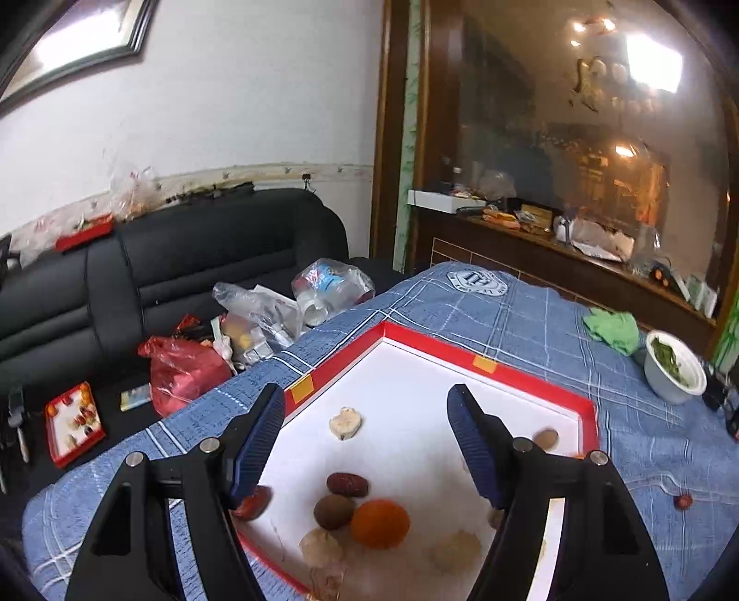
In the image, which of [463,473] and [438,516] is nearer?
[438,516]

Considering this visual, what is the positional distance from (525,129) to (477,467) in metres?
1.17

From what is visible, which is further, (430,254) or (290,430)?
(430,254)

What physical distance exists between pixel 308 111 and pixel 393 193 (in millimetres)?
593

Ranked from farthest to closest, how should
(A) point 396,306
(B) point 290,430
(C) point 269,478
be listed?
(A) point 396,306
(B) point 290,430
(C) point 269,478

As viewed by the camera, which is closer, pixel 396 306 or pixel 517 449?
pixel 517 449

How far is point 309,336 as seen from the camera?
0.34 metres

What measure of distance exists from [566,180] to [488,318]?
770 mm

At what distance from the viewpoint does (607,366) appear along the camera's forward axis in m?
0.31

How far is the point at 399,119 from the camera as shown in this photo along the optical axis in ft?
3.64

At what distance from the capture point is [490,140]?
3.043 ft

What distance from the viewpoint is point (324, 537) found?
128mm

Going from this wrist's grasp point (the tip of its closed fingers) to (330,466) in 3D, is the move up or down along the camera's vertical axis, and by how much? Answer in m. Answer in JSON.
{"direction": "down", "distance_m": 0.078}

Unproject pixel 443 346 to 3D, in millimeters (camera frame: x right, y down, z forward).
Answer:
(85, 37, 305)

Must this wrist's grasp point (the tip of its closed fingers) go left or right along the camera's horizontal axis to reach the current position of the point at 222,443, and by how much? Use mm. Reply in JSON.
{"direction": "left", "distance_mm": 43}

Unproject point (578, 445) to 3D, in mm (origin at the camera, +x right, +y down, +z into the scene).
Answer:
(206, 129, 198)

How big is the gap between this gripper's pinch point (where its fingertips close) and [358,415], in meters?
0.10

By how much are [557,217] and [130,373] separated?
146.5 cm

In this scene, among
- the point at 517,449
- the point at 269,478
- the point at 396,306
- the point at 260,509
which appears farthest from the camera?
the point at 396,306

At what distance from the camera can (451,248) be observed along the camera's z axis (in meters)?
0.99

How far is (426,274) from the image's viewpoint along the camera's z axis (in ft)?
1.79

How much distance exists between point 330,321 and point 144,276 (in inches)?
29.58

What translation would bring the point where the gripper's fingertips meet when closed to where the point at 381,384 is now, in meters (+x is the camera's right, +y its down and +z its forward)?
(0.015, 0.035, 0.141)

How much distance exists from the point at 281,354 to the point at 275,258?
0.82 meters

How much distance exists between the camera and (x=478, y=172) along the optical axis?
1028mm

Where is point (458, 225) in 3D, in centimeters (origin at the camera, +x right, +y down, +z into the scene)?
(32.6, -30.8, 93.5)

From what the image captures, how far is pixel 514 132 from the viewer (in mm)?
828
